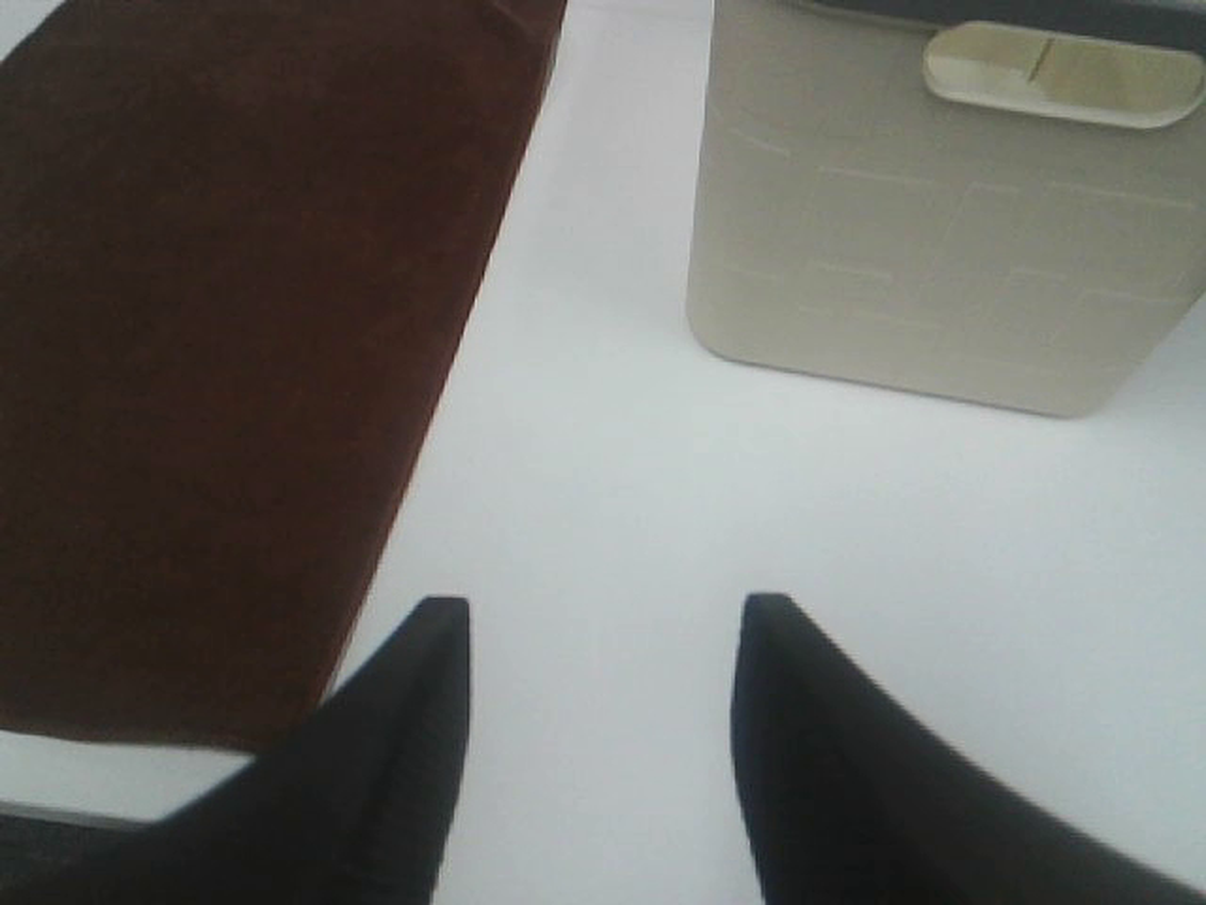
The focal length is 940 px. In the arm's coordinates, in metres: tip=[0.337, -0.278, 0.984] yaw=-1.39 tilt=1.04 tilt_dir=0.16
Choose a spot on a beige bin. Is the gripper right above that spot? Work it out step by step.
Beige bin: at (943, 227)
Spot straight below the gripper: below the image
Gap right in the image ~ 0.142 m
Gap up in the image ~ 0.236 m
Image right, in the arm's axes = (cos(yaw), sin(yaw)) = (cos(-1.39), sin(-1.39)) = (0.180, -0.984)
Image up, in the arm's axes = (-sin(yaw), cos(yaw)) = (0.984, 0.180)
Move = gap right * image right + gap up * image up = 0.142 * (0.180, -0.984) + 0.236 * (0.984, 0.180) = (0.258, -0.097) m
Goal = tip + move = (0.337, -0.278) + (0.258, -0.097) = (0.595, -0.375) m
Length of the move = sqrt(0.258**2 + (-0.097)**2) = 0.276 m
Lined up (within 0.02 m)? 0.276 >= 0.02, so no
